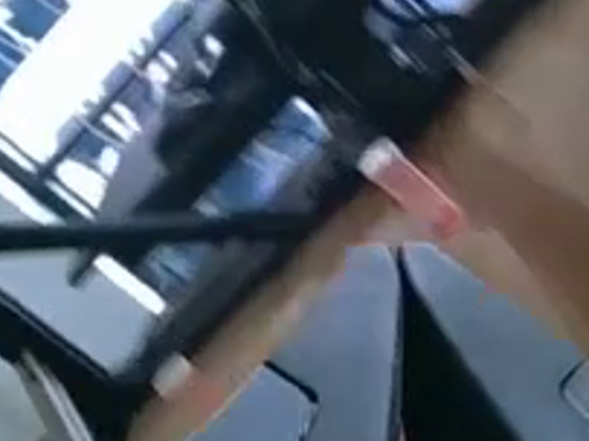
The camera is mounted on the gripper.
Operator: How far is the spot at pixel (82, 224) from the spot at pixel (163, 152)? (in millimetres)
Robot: The spot at pixel (82, 224) and the spot at pixel (163, 152) are 396 mm apart.
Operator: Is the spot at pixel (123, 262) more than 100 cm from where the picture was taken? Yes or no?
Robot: No
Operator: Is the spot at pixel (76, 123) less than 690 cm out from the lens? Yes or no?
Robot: Yes
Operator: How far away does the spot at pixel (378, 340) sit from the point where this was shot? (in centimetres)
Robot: The z-distance from the camera to the spot at pixel (378, 340) is 8.0 cm.
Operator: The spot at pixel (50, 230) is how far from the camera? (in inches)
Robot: The estimated depth of the spot at pixel (50, 230) from the camera is 31.0 in.
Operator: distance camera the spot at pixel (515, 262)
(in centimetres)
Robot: In this image, the depth of the spot at pixel (515, 262) is roughly 49.7 cm.
